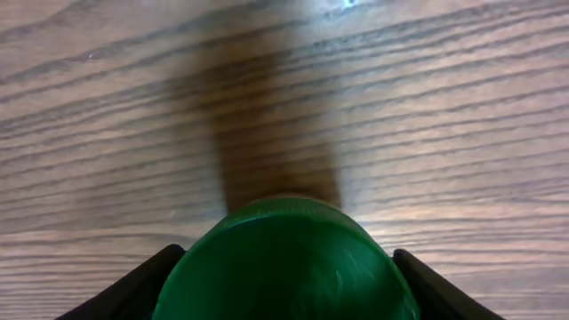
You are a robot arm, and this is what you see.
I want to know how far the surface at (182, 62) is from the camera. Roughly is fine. 12cm
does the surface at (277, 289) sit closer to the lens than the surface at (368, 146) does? yes
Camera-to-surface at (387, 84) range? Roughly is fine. 13cm
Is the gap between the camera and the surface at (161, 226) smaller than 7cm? no
